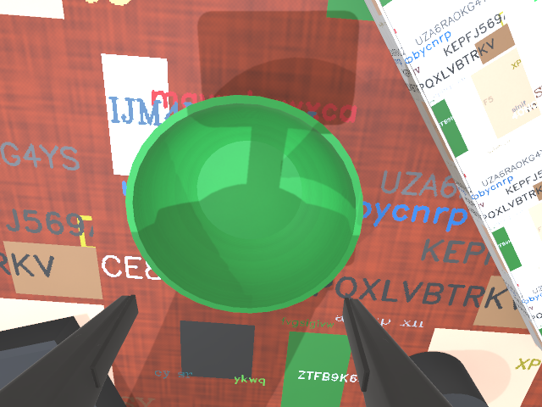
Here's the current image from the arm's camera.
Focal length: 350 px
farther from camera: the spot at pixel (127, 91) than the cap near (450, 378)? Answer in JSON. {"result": false}
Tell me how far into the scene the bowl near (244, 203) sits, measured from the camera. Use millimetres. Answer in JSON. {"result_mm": 180}
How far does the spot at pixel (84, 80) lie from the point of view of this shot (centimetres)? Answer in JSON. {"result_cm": 16.2}
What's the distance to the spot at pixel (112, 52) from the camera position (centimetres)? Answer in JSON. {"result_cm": 15.8}
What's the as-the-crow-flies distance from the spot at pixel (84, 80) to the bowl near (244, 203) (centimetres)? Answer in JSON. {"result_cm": 9.4}
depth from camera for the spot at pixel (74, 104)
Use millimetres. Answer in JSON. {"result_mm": 166}
